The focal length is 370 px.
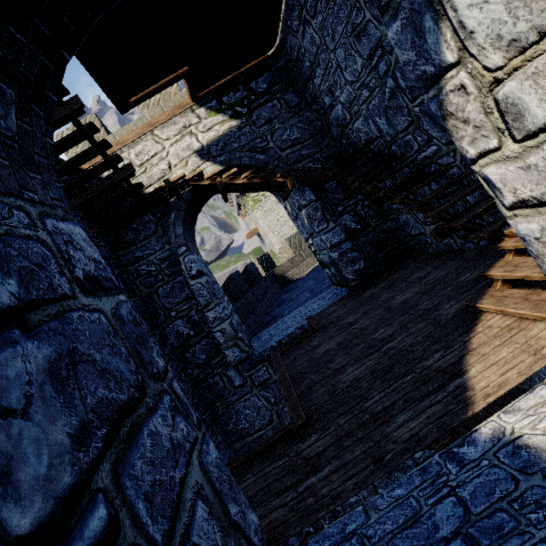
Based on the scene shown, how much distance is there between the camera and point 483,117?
2.50m

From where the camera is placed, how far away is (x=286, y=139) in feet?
28.4

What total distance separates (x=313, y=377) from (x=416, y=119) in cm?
424

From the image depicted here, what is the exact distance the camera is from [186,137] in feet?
27.7

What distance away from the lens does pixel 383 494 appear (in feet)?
8.88

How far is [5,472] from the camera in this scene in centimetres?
102

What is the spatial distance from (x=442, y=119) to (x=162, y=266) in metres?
6.92

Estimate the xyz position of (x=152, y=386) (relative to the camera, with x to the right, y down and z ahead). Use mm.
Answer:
(-743, 681, 2257)

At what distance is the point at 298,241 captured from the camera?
67.2 ft

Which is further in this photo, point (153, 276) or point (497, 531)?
point (153, 276)

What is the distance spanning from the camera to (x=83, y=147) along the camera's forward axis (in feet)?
32.6

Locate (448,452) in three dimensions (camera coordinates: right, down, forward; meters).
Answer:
(1.18, 1.21, 2.71)

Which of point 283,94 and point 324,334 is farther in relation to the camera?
point 283,94

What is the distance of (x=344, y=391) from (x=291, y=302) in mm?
8582

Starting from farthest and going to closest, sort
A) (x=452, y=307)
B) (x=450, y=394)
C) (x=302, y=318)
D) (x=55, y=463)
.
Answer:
(x=302, y=318) > (x=452, y=307) > (x=450, y=394) > (x=55, y=463)

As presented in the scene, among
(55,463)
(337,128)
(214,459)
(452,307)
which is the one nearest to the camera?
(55,463)

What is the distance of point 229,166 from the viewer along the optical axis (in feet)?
27.8

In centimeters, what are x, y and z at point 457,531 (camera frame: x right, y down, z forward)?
(98, 137, 217)

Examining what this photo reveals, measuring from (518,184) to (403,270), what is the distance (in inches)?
211

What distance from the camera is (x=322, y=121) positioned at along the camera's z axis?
8.52m

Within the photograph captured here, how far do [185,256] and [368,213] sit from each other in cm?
444

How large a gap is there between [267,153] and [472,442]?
7327 millimetres

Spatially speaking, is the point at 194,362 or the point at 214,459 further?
the point at 194,362
